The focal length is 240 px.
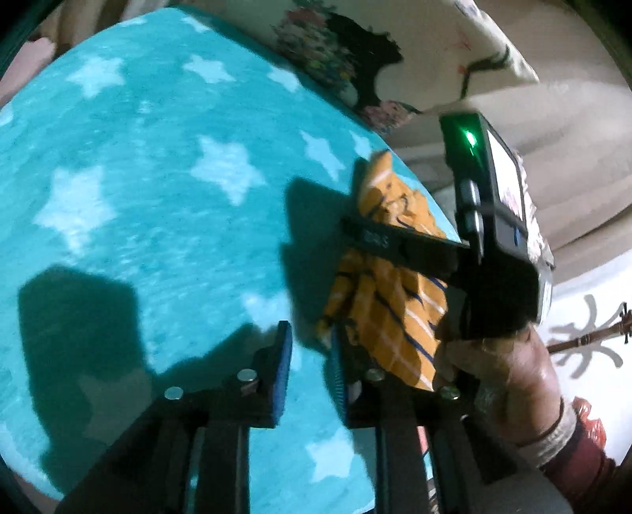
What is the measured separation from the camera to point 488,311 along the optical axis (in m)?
0.094

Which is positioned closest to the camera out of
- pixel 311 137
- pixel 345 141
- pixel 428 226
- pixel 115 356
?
pixel 115 356

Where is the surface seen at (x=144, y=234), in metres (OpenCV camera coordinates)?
(-0.089, -0.016, 0.107)

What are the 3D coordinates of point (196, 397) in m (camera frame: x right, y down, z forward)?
(-0.040, 0.046, 0.068)

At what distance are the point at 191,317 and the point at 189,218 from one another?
57 millimetres

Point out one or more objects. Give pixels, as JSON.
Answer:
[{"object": "striped shirt", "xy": [389, 316]}]

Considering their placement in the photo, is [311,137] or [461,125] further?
[311,137]

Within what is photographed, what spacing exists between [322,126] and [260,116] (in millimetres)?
88

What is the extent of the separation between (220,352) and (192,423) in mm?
60

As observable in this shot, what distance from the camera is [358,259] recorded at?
0.198 m

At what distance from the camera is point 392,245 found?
0.137 meters

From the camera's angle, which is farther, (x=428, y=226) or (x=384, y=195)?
(x=428, y=226)

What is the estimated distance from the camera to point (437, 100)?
9.75 inches

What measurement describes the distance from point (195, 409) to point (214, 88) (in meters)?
0.228

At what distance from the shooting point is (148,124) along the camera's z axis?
116 mm

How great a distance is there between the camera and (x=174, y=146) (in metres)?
0.128

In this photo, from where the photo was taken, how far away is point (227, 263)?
0.450 ft

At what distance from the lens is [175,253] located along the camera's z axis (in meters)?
0.118
